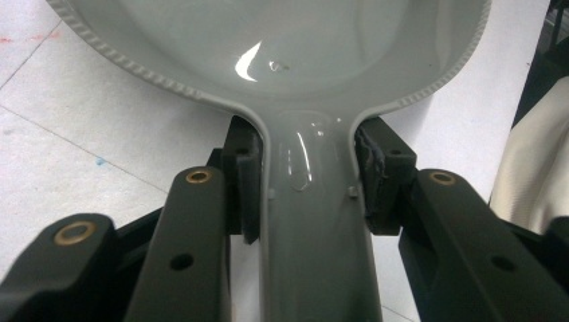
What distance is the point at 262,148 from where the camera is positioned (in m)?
0.089

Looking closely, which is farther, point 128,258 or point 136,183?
point 136,183

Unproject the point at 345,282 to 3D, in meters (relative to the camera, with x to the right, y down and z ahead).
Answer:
(0.016, 0.031, 0.074)

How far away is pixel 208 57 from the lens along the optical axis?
10.9 cm

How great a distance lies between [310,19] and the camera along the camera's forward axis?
12.3cm

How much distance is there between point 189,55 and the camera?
0.107 meters

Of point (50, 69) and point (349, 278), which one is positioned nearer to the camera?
point (349, 278)

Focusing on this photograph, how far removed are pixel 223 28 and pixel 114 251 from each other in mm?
88

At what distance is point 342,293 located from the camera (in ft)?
0.240

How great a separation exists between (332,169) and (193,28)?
0.074 m

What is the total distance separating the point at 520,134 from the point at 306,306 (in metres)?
0.149

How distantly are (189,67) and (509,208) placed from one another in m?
0.160

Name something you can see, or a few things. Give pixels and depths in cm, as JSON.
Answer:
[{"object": "grey pan handle", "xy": [309, 222], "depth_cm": 8.2}]

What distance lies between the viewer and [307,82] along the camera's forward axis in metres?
0.114

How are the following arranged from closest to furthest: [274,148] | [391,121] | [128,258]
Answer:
[128,258] < [274,148] < [391,121]

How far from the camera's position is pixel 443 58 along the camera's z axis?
10.7 cm

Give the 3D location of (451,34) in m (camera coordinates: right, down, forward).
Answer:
(0.065, -0.050, 0.113)

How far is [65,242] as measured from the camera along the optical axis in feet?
0.179
